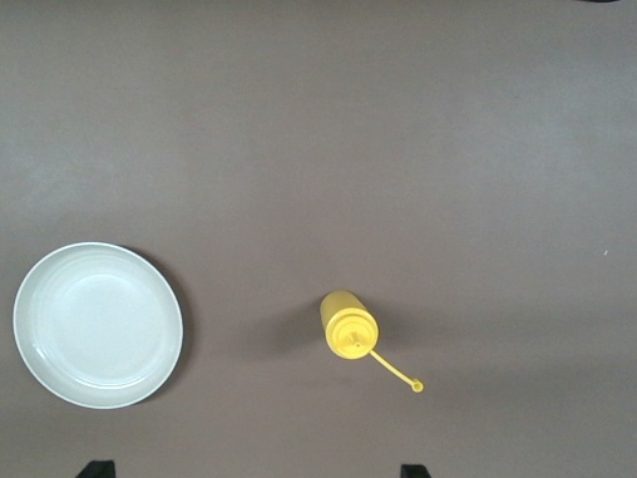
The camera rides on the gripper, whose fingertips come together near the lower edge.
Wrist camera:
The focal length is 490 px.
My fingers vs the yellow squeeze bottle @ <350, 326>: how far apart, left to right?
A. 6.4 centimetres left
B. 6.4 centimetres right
B

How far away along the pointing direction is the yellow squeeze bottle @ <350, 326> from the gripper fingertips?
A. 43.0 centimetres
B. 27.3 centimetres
B

